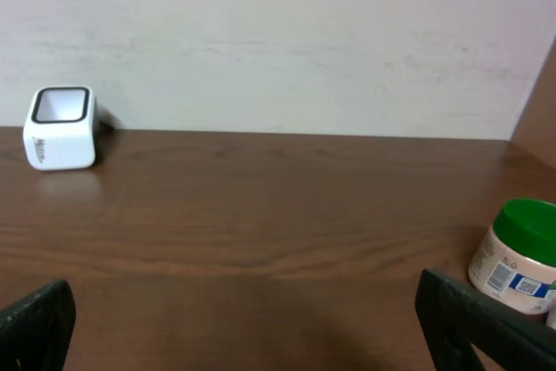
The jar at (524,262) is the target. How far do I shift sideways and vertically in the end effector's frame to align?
It's 0.227 metres right and 0.098 metres down in the gripper's frame.
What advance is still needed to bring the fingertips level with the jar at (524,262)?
Close to 0.147 metres.
